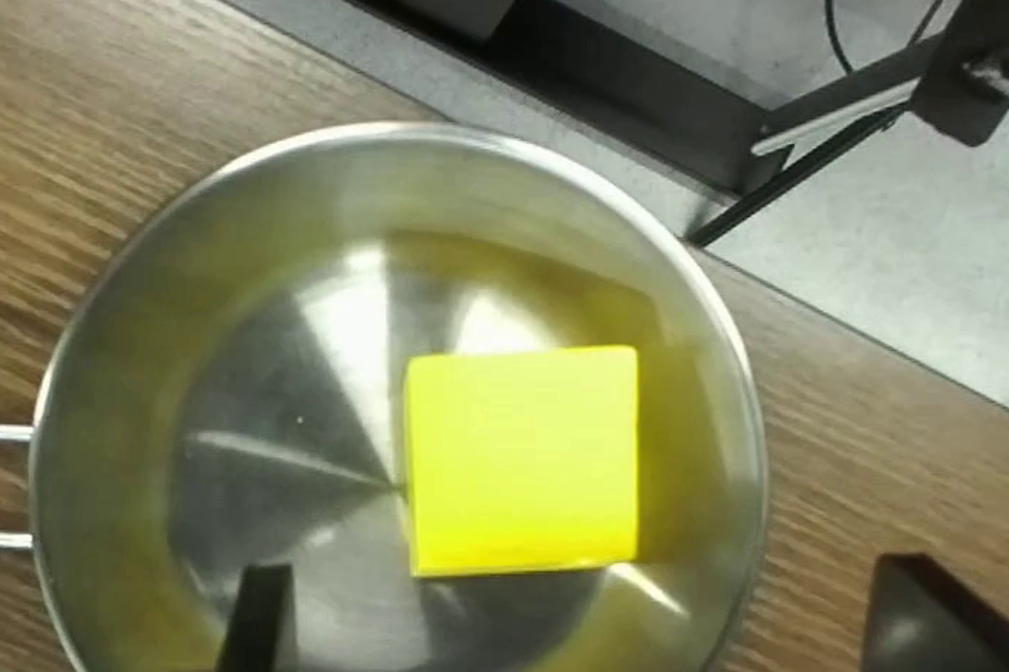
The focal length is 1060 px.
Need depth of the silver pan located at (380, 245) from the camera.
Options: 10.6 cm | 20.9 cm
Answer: 20.9 cm
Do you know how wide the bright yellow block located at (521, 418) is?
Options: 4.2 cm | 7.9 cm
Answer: 4.2 cm
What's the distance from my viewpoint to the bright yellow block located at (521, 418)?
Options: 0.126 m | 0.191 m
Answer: 0.191 m
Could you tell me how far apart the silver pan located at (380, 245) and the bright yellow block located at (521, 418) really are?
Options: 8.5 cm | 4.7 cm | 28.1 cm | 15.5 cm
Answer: 4.7 cm
